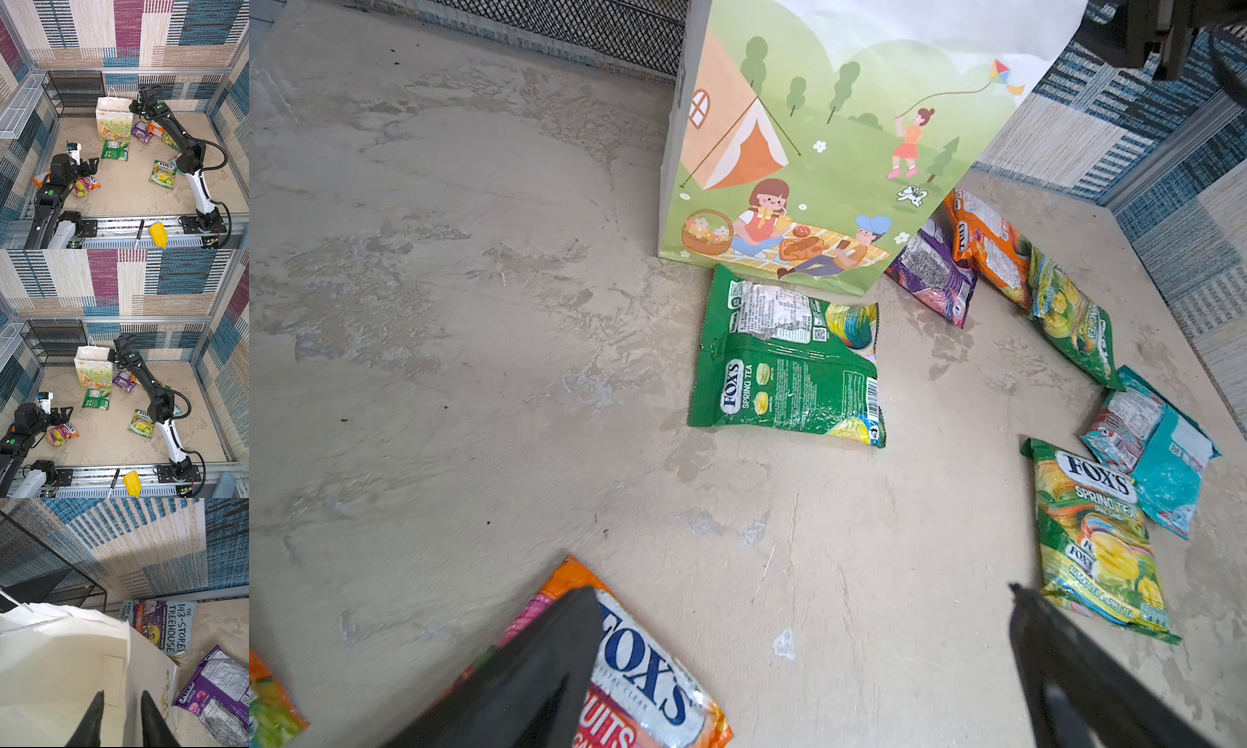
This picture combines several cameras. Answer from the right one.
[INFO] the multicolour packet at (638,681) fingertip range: 0.186 m
